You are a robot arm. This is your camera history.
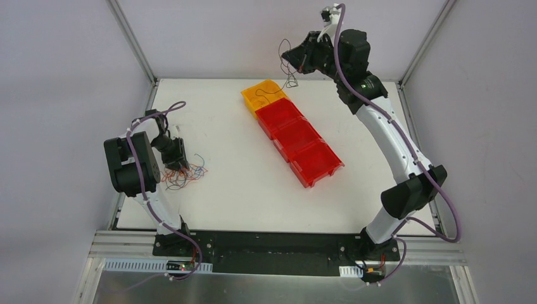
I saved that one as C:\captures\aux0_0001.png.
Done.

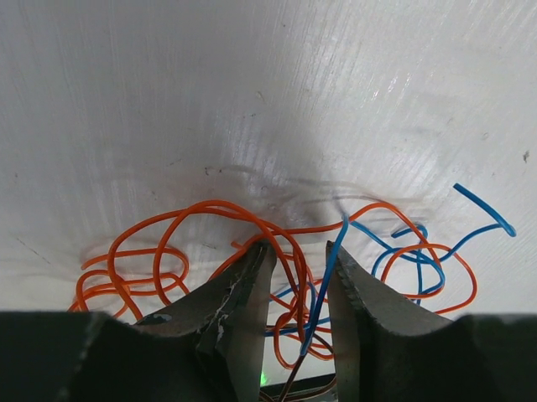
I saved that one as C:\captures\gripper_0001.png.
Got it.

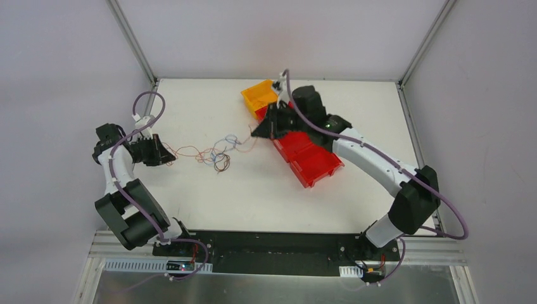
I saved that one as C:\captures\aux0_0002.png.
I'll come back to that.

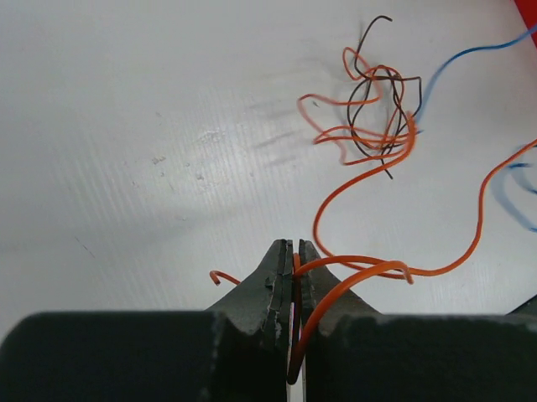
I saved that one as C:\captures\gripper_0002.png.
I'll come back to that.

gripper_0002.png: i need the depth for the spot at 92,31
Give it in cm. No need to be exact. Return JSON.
{"answer_cm": 22}
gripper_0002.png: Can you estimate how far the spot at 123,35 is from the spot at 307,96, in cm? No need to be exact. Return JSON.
{"answer_cm": 13}
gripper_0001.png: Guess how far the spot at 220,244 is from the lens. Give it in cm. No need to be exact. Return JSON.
{"answer_cm": 14}
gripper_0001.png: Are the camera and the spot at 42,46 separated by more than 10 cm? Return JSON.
{"answer": false}
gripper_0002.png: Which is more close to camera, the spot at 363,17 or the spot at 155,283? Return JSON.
{"answer": "spot at 155,283"}
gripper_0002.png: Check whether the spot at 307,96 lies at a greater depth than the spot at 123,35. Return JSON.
{"answer": true}
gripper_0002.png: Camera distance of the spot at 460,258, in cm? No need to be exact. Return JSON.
{"answer_cm": 35}
